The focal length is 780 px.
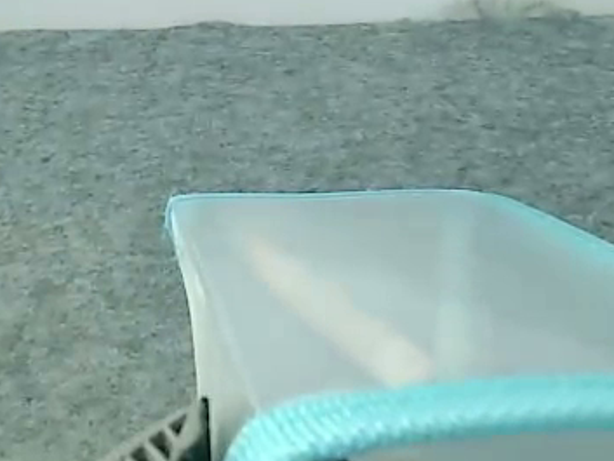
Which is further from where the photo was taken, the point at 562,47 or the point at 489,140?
the point at 562,47

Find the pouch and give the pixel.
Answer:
(437, 300)

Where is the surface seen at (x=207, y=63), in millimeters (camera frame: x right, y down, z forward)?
(-54, -90, 431)

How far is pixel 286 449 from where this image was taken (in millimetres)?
102

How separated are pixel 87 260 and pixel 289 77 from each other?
0.16 meters

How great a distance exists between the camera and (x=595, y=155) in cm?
34.6

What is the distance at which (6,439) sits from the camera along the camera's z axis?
0.809 ft

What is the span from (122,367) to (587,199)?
0.642 ft

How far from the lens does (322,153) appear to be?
1.180ft

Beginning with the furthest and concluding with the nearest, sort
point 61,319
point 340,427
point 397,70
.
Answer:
point 397,70 > point 61,319 > point 340,427

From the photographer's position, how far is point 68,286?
30.2cm

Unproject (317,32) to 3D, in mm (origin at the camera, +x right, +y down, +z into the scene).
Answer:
(6, -111, 451)

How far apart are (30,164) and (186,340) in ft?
0.47

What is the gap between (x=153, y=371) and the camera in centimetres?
26.6

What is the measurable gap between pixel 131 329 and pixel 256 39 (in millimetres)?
223

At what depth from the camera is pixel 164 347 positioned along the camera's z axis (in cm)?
27.4

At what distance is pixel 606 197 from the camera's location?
1.062ft

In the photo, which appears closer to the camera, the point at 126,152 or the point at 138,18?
the point at 126,152
